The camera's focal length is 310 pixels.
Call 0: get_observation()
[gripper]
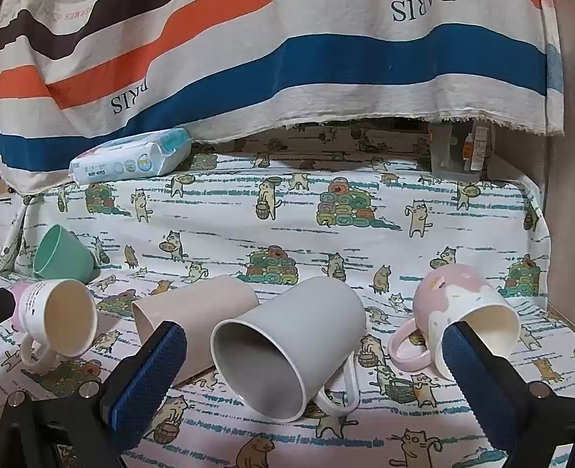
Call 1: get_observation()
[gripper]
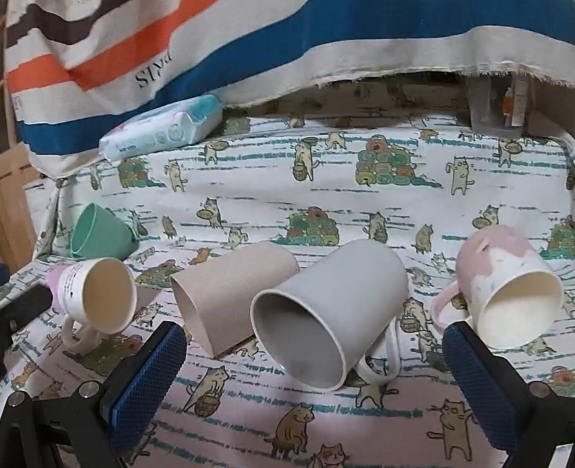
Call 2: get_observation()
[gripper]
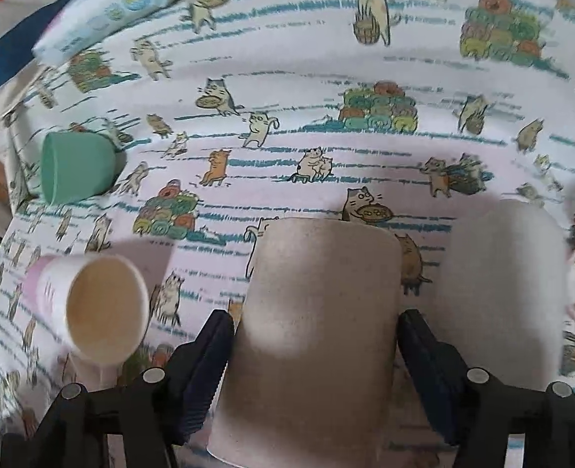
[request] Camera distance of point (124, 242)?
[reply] 274 mm
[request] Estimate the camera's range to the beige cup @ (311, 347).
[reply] 100 mm
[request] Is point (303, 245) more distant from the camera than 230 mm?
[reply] No
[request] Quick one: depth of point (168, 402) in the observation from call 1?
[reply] 205 mm
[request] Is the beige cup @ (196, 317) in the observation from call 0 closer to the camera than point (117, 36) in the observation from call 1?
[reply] Yes
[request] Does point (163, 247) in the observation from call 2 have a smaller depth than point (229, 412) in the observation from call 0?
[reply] No
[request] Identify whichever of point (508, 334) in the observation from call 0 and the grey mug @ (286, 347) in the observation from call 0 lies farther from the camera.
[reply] Point (508, 334) in the observation from call 0
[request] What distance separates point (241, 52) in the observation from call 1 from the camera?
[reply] 396 mm
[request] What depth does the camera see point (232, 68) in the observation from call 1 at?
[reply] 419 mm
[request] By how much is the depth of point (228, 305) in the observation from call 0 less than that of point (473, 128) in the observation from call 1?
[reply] 78 mm
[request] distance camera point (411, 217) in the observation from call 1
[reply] 382 mm
